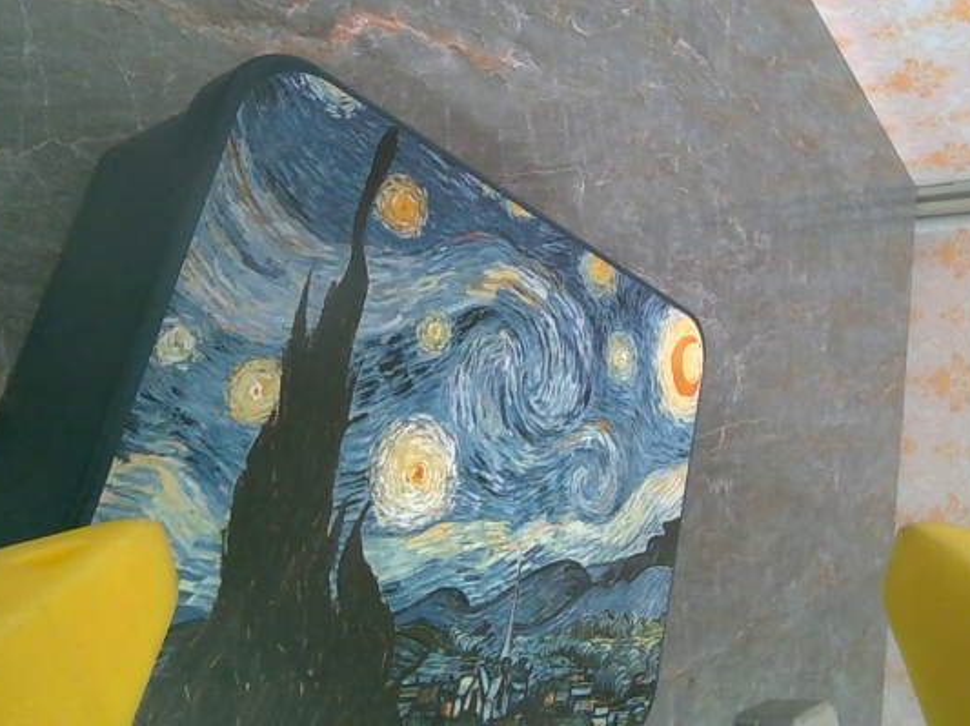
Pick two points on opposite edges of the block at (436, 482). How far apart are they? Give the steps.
Actual span ≈ 18.3 cm
Opposite edges: (36, 316), (670, 580)
Span in the image = √((670 - 36)² + (580 - 316)²) = 687 px
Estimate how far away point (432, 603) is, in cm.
14.9
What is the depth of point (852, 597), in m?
0.557
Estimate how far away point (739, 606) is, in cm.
41.6
